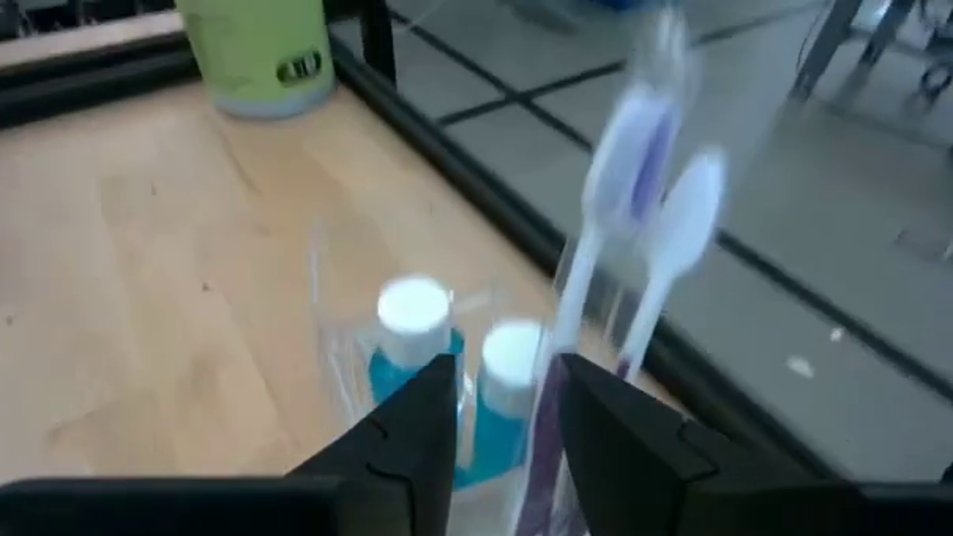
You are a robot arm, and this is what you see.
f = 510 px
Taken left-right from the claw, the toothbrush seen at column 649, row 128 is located 0.03 m to the right.
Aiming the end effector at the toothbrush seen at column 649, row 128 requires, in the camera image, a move up.
